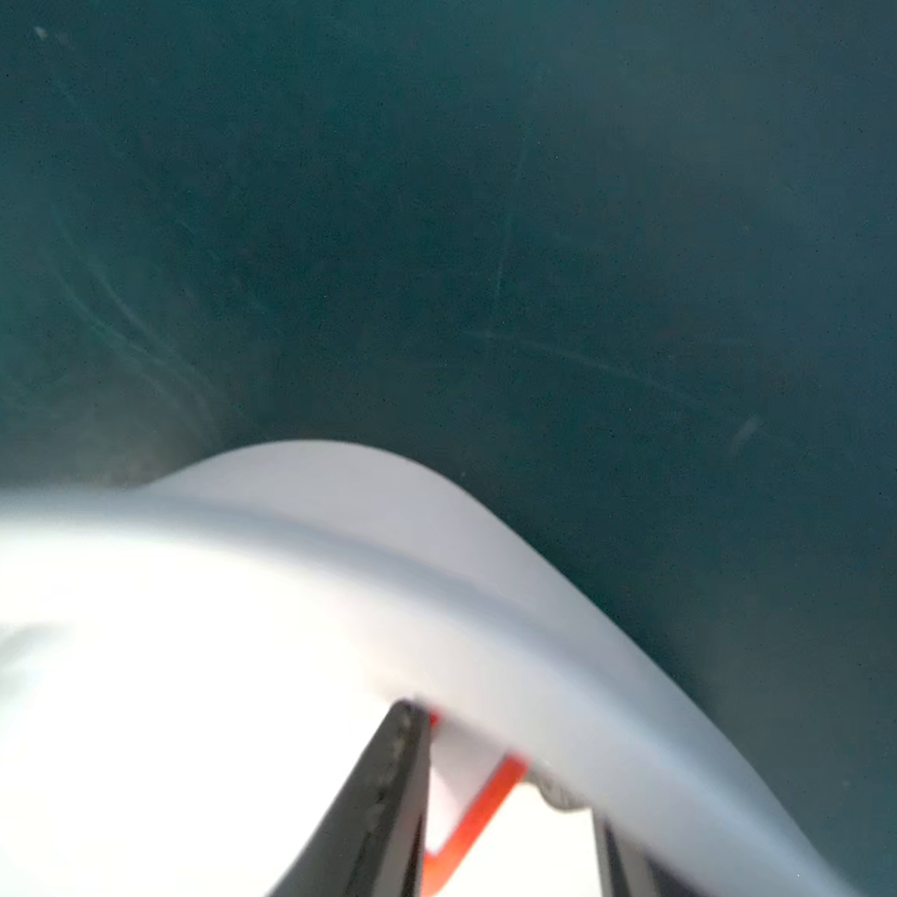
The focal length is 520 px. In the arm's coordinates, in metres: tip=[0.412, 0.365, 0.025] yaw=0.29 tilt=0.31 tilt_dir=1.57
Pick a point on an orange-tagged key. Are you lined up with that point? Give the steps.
Orange-tagged key: pixel (478, 812)
Where the gripper would land: (496, 748)
Gap right in the picture ≈ -0.003 m
Gap up in the picture ≈ -0.013 m
Picture right, in the arm's axes = (cos(yaw), sin(yaw)) = (cos(0.29), sin(0.29)) = (0.958, 0.286)
Picture up, in the arm's axes = (-sin(yaw), cos(yaw)) = (-0.286, 0.958)
Move = gap right · picture right + gap up · picture up = -0.003 · (0.958, 0.286) + (-0.013) · (-0.286, 0.958) = (0.001, -0.013) m
Target = tip + move = (0.412, 0.365) + (0.001, -0.013) = (0.413, 0.352) m
Distance to move = √(0.001² + (-0.013)²) = 0.013 m
Lined up (within 0.02 m)? 0.013 < 0.02, so yes
